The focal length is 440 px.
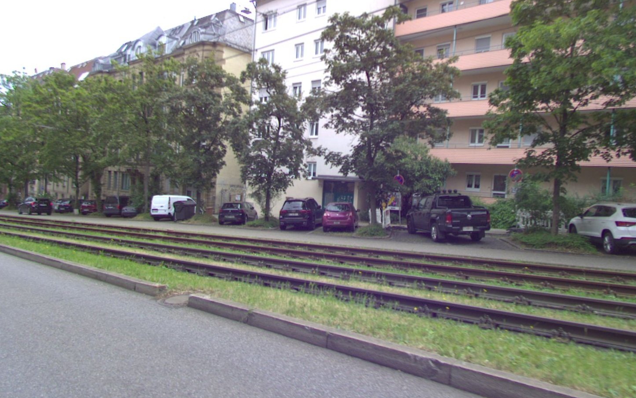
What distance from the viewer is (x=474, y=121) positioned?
89.6ft

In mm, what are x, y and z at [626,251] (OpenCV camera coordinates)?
(9446, 1559, 13488)

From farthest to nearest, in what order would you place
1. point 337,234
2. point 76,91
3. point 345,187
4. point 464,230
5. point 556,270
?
point 76,91
point 345,187
point 337,234
point 464,230
point 556,270

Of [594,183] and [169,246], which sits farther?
[594,183]

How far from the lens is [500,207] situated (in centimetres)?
2223

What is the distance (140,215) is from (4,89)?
98.2 ft

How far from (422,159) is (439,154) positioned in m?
2.86

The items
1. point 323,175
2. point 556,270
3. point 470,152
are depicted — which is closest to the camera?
point 556,270

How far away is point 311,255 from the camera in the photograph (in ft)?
35.0

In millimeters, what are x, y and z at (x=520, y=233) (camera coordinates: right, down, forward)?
(7753, 1280, 16903)

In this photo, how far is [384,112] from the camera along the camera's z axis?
18.3 meters

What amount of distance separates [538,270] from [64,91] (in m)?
43.7

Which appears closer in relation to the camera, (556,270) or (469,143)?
(556,270)

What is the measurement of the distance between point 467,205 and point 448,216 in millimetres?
1832

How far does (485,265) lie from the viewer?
30.6ft

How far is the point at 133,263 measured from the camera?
1004cm

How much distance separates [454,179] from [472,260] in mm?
19341

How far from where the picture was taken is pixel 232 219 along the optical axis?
26.8m

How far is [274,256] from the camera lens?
10940mm

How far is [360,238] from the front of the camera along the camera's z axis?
18246 mm

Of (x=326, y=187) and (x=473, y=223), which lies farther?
(x=326, y=187)

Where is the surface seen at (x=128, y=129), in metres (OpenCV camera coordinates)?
(-15.13, -5.43, 35.03)

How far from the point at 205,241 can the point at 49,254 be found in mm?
5012
